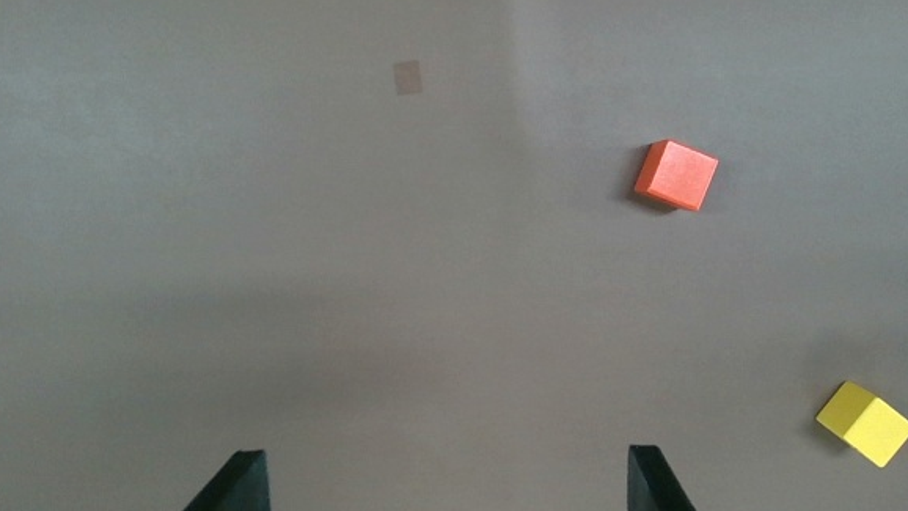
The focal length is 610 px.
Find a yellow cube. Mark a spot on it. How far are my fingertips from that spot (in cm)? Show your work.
Where the fingertips would meet: pixel (452, 459), depth: about 16.4 cm
Yellow cube: pixel (863, 425), depth: about 55.5 cm
Forward = object depth - fingertip depth = 55.5 - 16.4 = 39.1 cm
Right of the fingertips: about 35.3 cm
Down from the fingertips: about 11.9 cm
Straight-line distance = sqrt(forward^2 + right^2 + down^2) = sqrt(39.1^2 + 35.3^2 + 11.9^2) = 54.0 cm
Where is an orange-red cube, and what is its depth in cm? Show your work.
Pixel: (674, 175)
Opposite edges: (639, 164), (709, 187)
Size in pixels = sqrt((709 - 639)^2 + (187 - 164)^2) = 74 px
True size: about 6.7 cm
Distance = focal length * true size / size in pixels = 610 * 6.7 / 74 = 55.2 cm
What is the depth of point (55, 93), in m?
0.55
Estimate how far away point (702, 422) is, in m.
0.59
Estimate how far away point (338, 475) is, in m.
0.59
